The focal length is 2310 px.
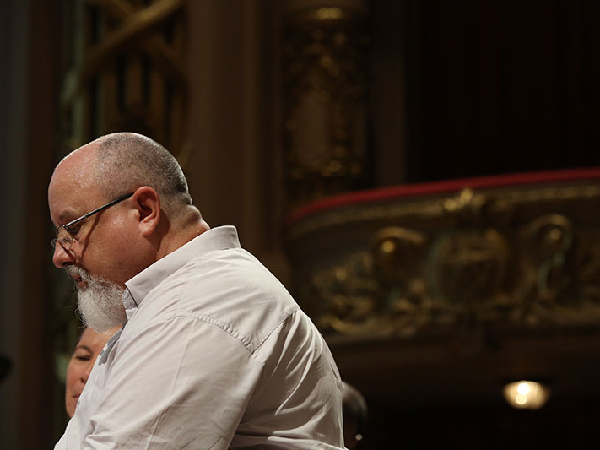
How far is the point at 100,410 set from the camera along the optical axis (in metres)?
3.18

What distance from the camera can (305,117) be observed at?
628 inches

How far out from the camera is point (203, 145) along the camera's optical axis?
15.6 metres

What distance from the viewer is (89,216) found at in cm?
373

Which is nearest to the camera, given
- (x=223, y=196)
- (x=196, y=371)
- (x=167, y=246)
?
(x=196, y=371)

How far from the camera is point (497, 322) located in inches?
504

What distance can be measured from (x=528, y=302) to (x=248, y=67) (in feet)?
14.0

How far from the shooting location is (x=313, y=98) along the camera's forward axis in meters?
15.9

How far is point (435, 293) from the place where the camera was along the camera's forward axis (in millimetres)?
13121

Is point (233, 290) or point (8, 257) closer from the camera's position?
point (233, 290)

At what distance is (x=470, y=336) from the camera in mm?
12862

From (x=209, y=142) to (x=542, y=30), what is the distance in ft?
9.74

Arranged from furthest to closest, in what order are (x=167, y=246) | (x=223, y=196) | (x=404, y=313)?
(x=223, y=196) → (x=404, y=313) → (x=167, y=246)

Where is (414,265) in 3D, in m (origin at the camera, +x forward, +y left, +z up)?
(13.32, -0.66, -0.23)

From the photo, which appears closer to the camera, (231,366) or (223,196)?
(231,366)

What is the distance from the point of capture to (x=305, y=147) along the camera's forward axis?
52.0 feet

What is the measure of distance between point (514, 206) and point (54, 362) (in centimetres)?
361

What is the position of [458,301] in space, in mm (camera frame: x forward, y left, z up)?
(12964, -893, -432)

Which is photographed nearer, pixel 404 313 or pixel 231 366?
pixel 231 366

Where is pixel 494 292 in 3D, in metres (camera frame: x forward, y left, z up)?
(12.90, -1.09, -0.38)

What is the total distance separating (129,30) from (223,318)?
11964mm

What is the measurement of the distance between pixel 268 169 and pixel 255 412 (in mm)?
13203

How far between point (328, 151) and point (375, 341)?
2590mm
